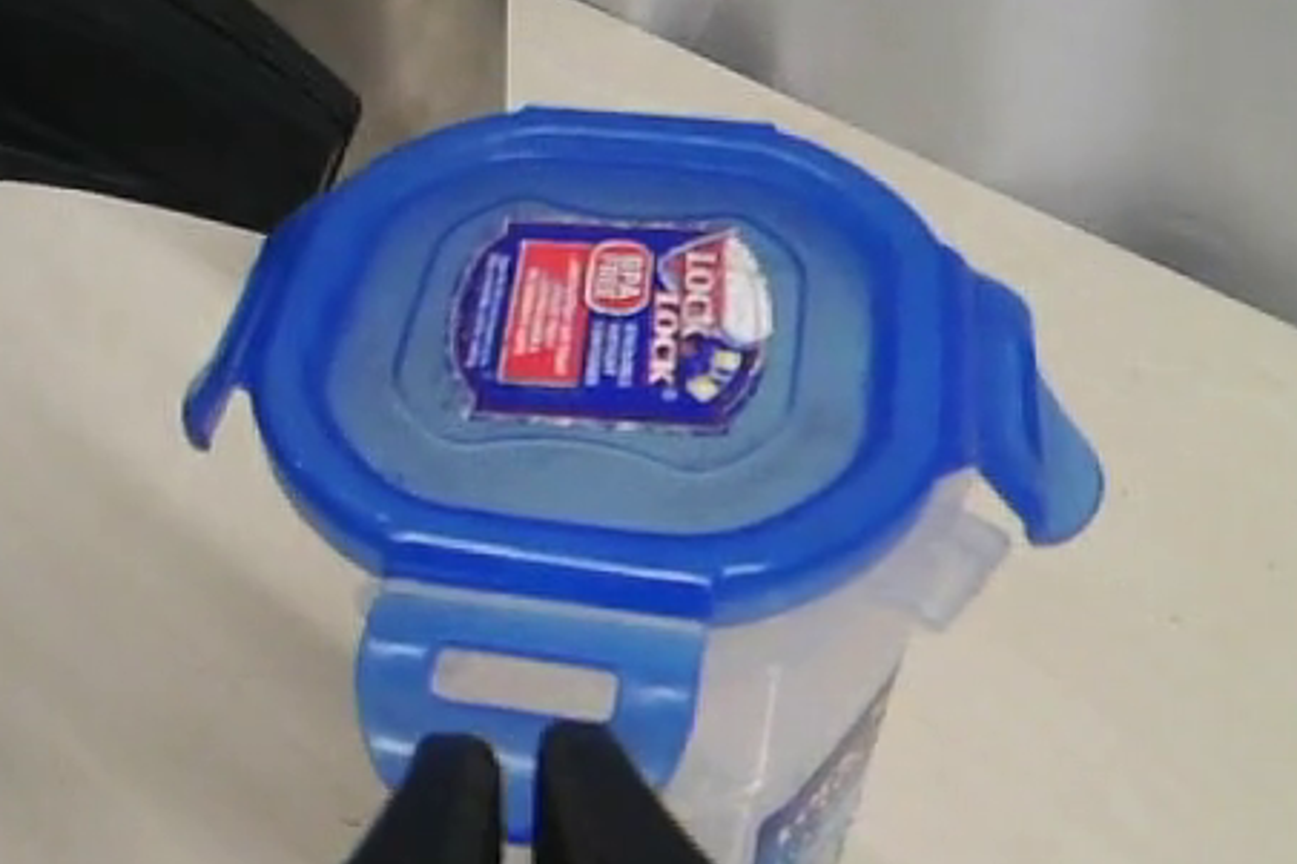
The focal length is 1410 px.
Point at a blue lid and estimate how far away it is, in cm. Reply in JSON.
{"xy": [644, 365], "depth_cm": 16.2}
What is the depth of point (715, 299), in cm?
16.9
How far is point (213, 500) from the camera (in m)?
0.412
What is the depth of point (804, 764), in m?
0.191
